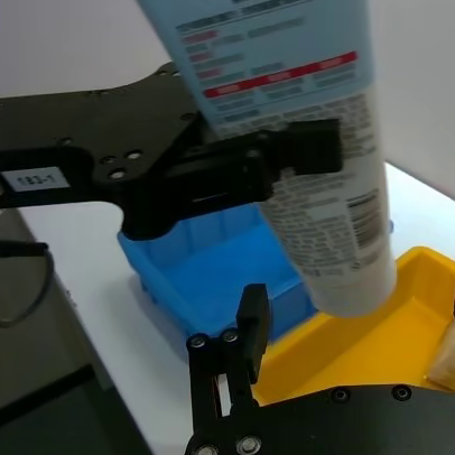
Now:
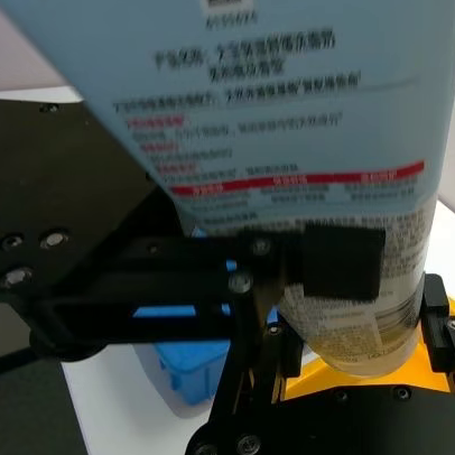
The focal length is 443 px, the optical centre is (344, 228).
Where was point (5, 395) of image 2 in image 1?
[28, 433]
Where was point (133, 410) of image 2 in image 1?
[167, 385]
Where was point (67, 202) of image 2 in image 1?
[139, 136]
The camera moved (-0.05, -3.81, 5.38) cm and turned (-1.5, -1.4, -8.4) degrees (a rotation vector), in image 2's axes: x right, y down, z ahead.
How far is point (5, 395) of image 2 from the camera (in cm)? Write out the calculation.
Same point in image 1: (28, 433)
Lens distortion: too large to triangulate
Depth by eye ≈ 99.4 cm
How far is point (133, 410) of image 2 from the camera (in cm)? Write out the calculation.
Same point in image 1: (167, 385)
Lens distortion: small
With the camera's turn undone = (167, 385) rotated by (1.5, 1.4, 8.4) degrees = (161, 344)
Shift in y = 344 - 410 = -66 px
Pixels from centre = 344 - 228 = 116 px
Depth = (focal length · move down - pixels from centre · move ahead) / shift = (443 · (-3.81) - 116 · 5.38) / (-66) = (-1687.83 - 624.08) / (-66) = -2311.91 / (-66) = 35.0 cm
